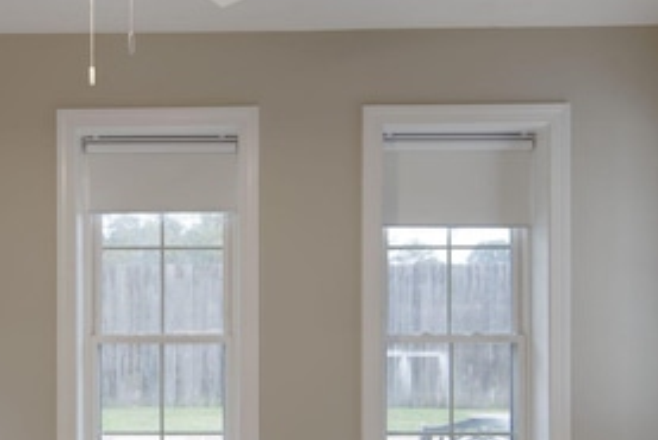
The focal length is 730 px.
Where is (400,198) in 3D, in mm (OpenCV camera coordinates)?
(306, -85, 3492)

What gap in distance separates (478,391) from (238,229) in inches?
54.0

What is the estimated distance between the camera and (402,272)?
3545 millimetres

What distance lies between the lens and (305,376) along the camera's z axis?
323 centimetres

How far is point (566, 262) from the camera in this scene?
11.3ft

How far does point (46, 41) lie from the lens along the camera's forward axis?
3.27 metres

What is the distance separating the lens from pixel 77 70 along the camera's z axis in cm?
327

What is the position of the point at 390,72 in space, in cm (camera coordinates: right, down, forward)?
(25, -64, 346)

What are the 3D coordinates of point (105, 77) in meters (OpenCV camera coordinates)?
(-1.02, -0.64, 3.28)

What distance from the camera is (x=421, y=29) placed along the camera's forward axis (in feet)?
11.5

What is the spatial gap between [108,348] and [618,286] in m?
2.32

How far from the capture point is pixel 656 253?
348 centimetres

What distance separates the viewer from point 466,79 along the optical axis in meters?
3.50

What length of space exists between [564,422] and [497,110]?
1406 mm

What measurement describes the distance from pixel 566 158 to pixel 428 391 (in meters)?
1.20

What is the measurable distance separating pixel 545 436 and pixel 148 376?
5.99 ft

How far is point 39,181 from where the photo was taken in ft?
10.4

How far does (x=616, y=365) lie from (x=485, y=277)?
26.4 inches
